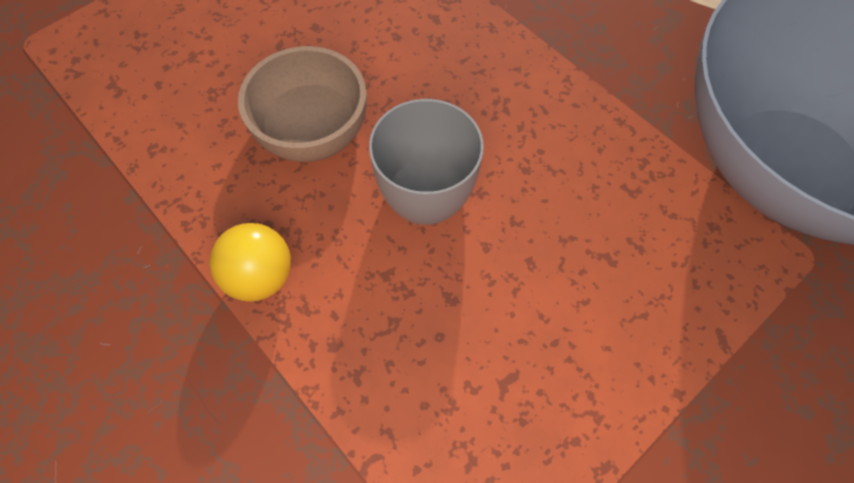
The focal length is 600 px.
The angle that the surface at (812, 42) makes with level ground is 56 deg.
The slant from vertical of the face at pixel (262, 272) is 40 deg.
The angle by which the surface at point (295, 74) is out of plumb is 21 deg.
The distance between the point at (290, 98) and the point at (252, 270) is 7.4 in.
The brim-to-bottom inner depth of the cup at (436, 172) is 2.6 in.
